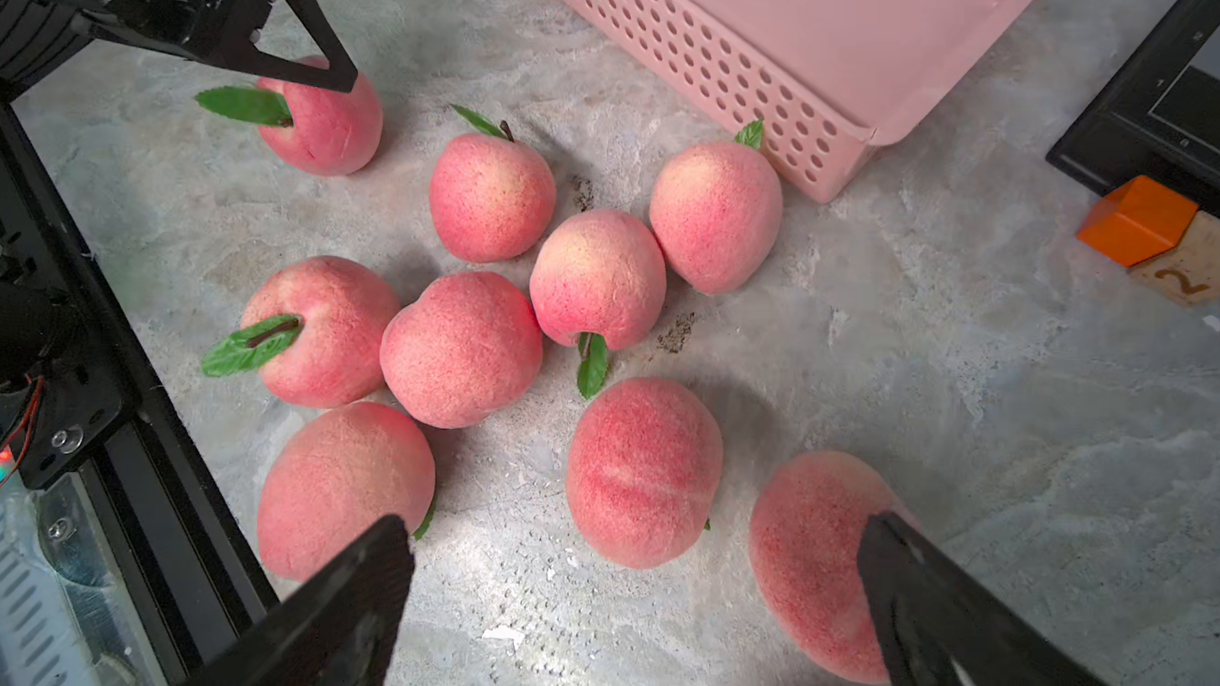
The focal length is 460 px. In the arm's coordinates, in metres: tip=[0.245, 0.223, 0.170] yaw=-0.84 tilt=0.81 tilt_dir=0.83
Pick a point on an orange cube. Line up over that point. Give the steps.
Orange cube: at (1137, 221)
Spot straight below the gripper: (653, 496)
Error right in the image: about 0.255 m
Error up in the image: about 0.124 m
Image right, in the arm's axes = (cos(yaw), sin(yaw)) = (cos(-0.84), sin(-0.84)) = (0.667, -0.745)
Image up, in the arm's axes = (-sin(yaw), cos(yaw)) = (0.745, 0.667)
Move = error right * image right + error up * image up = 0.255 * (0.667, -0.745) + 0.124 * (0.745, 0.667) = (0.262, -0.107) m
New position = tip + move = (0.245, 0.223) + (0.262, -0.107) = (0.507, 0.116) m
Length of the move = sqrt(0.262^2 + (-0.107)^2) = 0.283 m
Lined up already (within 0.02 m)? 0.283 >= 0.02, so no
